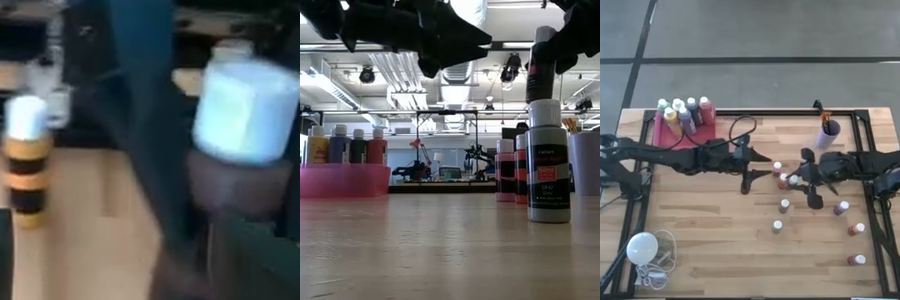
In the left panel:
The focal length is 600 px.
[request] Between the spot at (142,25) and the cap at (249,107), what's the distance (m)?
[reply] around 0.041 m
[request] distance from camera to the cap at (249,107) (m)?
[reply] around 0.163 m
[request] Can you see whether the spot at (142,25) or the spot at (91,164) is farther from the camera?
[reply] the spot at (91,164)
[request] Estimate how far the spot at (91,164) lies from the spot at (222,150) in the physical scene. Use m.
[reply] around 0.366 m
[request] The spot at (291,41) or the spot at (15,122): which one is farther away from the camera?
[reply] the spot at (15,122)
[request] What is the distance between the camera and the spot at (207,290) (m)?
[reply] around 0.181 m
